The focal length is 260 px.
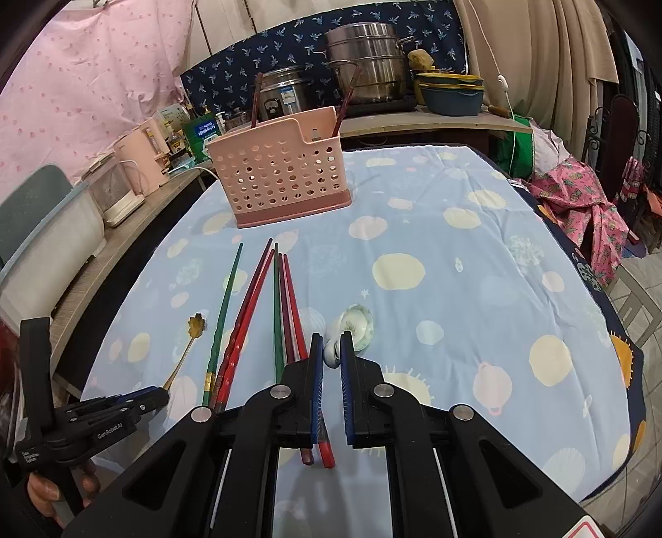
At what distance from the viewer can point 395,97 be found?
73.7cm

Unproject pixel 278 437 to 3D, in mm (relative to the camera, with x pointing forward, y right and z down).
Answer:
(61, -15, 45)

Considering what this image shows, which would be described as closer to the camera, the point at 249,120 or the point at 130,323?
the point at 130,323

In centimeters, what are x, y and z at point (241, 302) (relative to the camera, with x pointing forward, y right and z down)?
(27.4, -10.2, 2.7)

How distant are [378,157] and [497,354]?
45.0 cm

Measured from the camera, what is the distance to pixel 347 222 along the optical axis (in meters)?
0.333

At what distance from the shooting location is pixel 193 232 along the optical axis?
41.9 cm

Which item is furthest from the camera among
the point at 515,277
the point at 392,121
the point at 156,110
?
the point at 156,110

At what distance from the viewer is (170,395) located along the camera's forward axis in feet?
0.661

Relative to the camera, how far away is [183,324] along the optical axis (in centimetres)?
26.7

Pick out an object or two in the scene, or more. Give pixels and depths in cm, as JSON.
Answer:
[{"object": "pink basket", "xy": [281, 174], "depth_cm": 32.8}]

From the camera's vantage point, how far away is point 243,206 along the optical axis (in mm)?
364

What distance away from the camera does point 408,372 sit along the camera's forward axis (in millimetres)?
182

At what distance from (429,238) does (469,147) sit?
0.405 m

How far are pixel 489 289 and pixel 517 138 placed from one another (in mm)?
832

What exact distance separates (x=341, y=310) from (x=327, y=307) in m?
0.015

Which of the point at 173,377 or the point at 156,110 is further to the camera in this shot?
the point at 156,110

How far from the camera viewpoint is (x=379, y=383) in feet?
0.264
